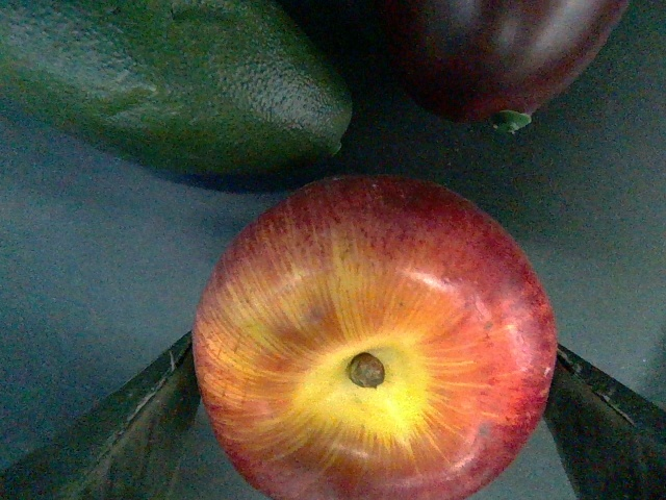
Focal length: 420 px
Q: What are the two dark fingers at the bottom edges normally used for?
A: They are used for gripping and picking up objects.
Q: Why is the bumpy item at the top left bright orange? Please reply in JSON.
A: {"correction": "The bumpy item at the top left is dark green, not bright orange."}
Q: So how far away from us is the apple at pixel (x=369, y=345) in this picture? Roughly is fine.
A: 74 millimetres.
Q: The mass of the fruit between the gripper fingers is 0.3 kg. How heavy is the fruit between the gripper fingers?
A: It has a mass of 0.3 kg.
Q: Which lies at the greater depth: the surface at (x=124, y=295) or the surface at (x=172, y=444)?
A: I'd go with the surface at (x=124, y=295).
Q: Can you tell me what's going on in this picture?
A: A gripper's two dark fingers are on either side of a red and yellow apple, with a bumpy green item and a shiny dark purple one lying behind it on a dark surface.
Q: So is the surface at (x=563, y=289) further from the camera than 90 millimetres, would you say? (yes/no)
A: Yes
